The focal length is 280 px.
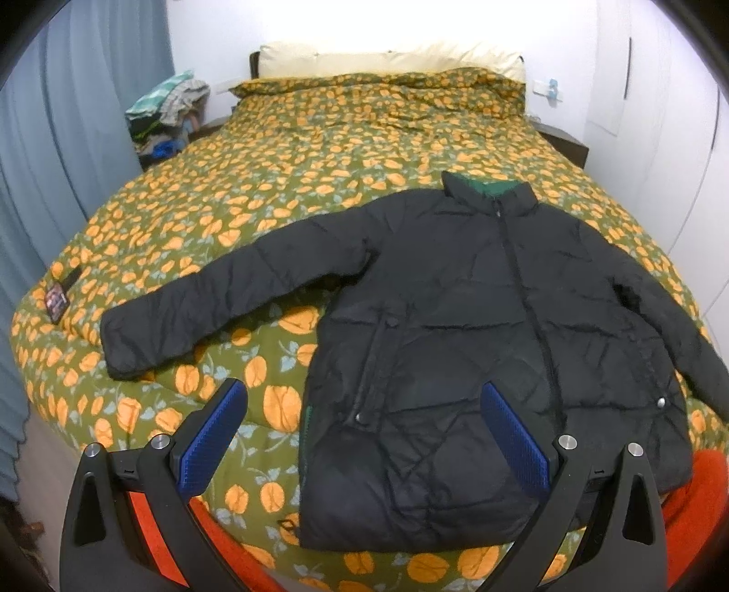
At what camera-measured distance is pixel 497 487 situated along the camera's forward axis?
0.584 ft

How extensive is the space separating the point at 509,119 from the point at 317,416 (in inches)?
63.60

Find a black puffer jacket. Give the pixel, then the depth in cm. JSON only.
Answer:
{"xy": [479, 327], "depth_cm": 30.0}

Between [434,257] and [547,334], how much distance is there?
0.193m

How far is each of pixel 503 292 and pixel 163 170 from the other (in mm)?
1204

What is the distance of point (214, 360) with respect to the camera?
0.310 metres

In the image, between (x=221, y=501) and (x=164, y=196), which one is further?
(x=164, y=196)

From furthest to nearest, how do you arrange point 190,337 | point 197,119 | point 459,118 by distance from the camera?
point 197,119 > point 459,118 > point 190,337

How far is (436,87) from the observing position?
1.143 metres

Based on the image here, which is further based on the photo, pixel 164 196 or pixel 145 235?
pixel 164 196

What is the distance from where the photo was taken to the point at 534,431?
6.8 centimetres

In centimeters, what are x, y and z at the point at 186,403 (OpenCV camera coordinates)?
(-21.5, 12.3, 27.9)

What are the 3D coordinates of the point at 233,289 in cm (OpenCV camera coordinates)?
(-17.2, -1.7, 34.6)

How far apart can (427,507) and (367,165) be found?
27.74 inches

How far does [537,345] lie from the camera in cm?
27.0

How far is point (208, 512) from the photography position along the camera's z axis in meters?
0.189

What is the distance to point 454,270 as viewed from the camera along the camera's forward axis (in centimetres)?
37.7

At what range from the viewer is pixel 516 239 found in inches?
16.70
